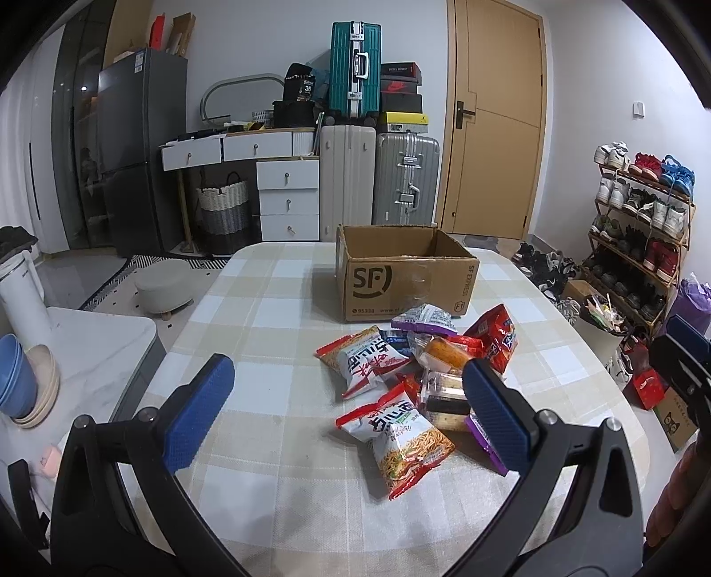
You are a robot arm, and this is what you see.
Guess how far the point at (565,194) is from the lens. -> 170.9 cm.
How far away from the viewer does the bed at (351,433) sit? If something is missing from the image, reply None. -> None
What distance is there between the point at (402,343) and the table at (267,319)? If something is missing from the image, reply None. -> 21.7 cm.
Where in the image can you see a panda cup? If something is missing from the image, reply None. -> None
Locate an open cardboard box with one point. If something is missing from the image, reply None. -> (405,277)
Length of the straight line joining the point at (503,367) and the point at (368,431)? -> 21.1 cm.
